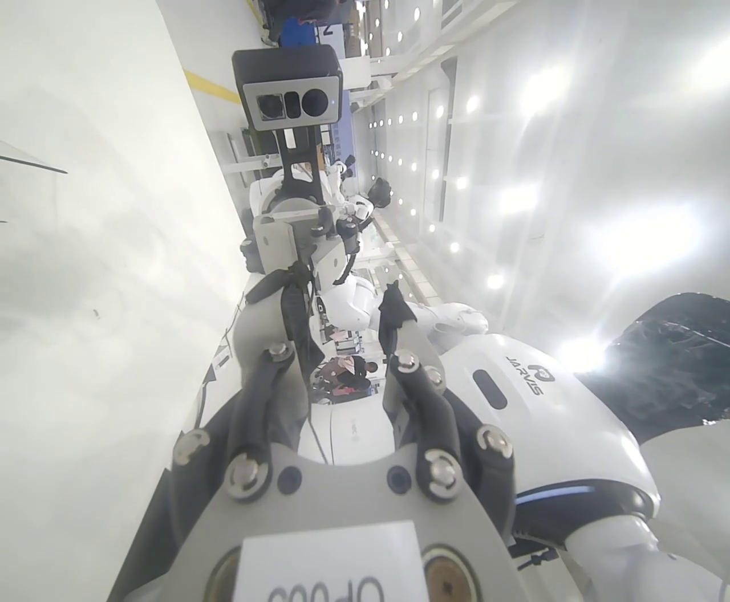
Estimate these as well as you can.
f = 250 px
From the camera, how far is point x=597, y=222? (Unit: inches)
Point x=597, y=222 sits about 121.9 in away.

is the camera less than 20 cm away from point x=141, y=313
no

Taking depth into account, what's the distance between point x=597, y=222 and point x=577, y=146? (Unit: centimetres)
Roughly 99.5 cm.

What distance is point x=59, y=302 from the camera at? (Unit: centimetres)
Roughly 25.3 cm from the viewpoint.

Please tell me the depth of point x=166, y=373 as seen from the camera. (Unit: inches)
Close to 14.9 in.

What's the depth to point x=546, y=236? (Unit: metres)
3.679 m.

